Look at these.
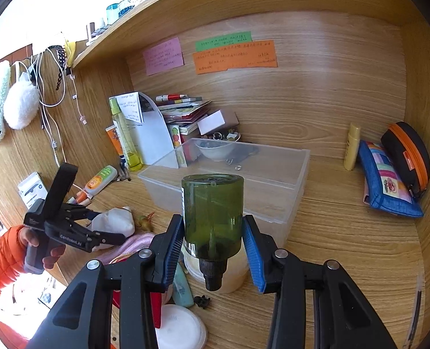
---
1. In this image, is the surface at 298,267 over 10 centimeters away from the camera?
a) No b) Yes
a
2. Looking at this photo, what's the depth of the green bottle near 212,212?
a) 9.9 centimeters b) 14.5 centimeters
a
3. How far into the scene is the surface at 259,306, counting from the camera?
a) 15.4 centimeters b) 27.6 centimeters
a
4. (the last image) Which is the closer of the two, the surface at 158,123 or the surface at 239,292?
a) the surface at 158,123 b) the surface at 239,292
b
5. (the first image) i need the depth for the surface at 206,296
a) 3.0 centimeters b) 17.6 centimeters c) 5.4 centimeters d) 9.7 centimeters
b
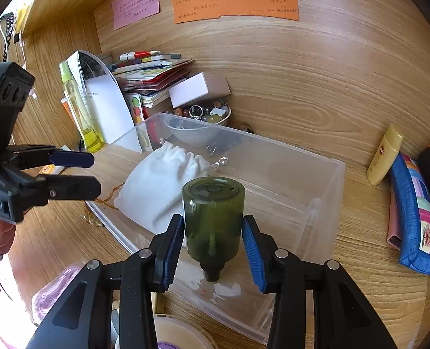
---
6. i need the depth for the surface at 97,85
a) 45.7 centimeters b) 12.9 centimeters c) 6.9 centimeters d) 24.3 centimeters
d
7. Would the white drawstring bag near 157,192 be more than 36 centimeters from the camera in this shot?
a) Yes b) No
b
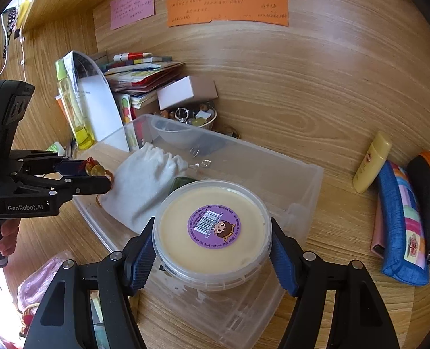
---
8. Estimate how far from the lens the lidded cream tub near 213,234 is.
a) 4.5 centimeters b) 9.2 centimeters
b
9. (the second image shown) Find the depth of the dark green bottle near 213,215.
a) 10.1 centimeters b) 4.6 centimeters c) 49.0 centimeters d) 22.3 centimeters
a
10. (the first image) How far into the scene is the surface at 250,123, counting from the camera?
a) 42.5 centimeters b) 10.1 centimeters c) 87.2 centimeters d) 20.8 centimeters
a
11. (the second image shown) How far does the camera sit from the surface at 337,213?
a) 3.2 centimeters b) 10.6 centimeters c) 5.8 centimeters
b
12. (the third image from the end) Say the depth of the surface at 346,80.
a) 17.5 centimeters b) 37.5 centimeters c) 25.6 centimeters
c
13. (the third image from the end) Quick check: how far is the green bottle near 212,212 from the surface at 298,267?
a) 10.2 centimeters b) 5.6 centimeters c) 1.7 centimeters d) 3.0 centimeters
b
